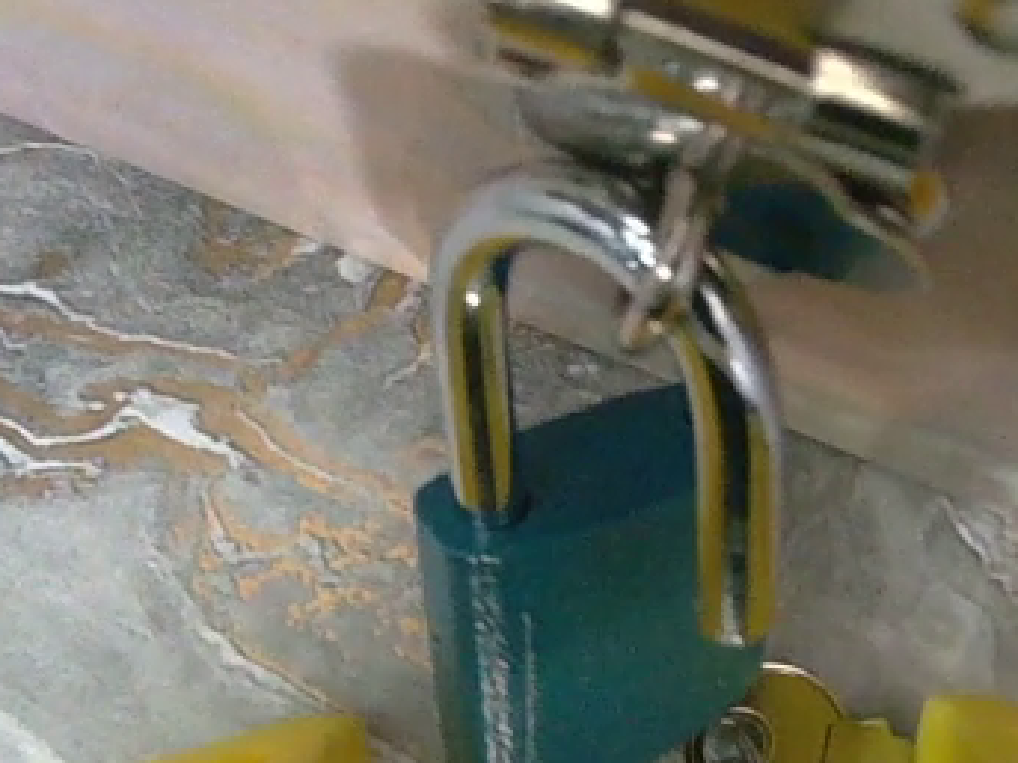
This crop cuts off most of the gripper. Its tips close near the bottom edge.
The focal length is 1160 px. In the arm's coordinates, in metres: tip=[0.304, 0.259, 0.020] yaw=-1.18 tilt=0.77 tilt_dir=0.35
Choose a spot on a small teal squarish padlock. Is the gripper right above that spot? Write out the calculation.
Small teal squarish padlock: at (568, 621)
Where the gripper would land: (643, 760)
Error right in the image ≈ -0.006 m
Error up in the image ≈ 0.009 m
Image right, in the arm's axes = (cos(yaw), sin(yaw)) = (cos(-1.18), sin(-1.18)) = (0.381, -0.925)
Image up, in the arm's axes = (-sin(yaw), cos(yaw)) = (0.925, 0.381)
Move = error right · image right + error up · image up = -0.006 · (0.381, -0.925) + 0.009 · (0.925, 0.381) = (0.006, 0.009) m
Goal = tip + move = (0.304, 0.259) + (0.006, 0.009) = (0.310, 0.268) m
Length of the move = √(0.006² + 0.009²) = 0.011 m
Lined up (within 0.02 m)? 0.011 < 0.02, so yes
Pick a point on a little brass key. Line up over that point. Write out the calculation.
Little brass key: at (820, 737)
Where the gripper would land: (643, 760)
Error right in the image ≈ 0.015 m
Error up in the image ≈ 0.002 m
Image right, in the arm's axes = (cos(yaw), sin(yaw)) = (cos(-1.18), sin(-1.18)) = (0.381, -0.925)
Image up, in the arm's axes = (-sin(yaw), cos(yaw)) = (0.925, 0.381)
Move = error right · image right + error up · image up = 0.015 · (0.381, -0.925) + 0.002 · (0.925, 0.381) = (0.008, -0.013) m
Goal = tip + move = (0.304, 0.259) + (0.008, -0.013) = (0.312, 0.246) m
Length of the move = √(0.008² + (-0.013)²) = 0.015 m
Already lined up (within 0.02 m)? 0.015 < 0.02, so yes
